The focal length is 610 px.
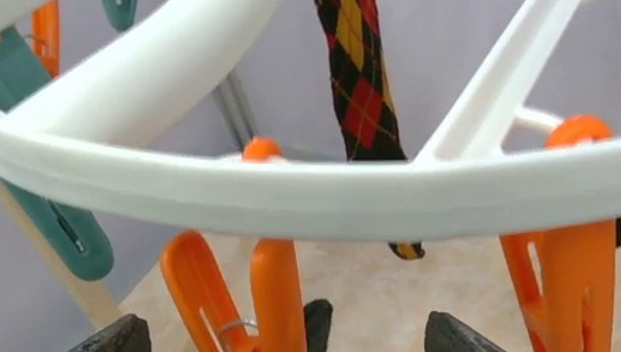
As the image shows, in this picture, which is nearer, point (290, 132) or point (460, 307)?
point (460, 307)

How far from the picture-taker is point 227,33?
0.535ft

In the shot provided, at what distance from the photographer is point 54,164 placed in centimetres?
11.7

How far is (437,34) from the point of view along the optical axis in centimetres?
67.2

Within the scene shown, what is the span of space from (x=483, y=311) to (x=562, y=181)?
1.760 feet

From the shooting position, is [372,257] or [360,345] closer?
[360,345]

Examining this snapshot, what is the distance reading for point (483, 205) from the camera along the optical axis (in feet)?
0.336

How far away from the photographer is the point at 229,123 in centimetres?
92.0

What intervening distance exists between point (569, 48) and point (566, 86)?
0.042 m

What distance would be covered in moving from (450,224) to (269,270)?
0.037 m

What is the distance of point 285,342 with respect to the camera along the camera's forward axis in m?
0.126

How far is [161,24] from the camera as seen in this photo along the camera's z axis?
156 millimetres

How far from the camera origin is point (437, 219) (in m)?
0.103

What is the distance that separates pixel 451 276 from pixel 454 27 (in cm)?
26.0

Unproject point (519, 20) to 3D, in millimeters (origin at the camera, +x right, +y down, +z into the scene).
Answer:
(48, -35, 145)

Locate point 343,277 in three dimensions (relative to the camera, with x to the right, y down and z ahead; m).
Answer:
(0.037, 0.116, 0.685)

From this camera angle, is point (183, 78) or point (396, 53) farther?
point (396, 53)

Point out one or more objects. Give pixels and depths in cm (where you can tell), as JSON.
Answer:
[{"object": "hanger", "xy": [340, 188]}, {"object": "orange clip", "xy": [282, 337], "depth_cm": 12.5}]
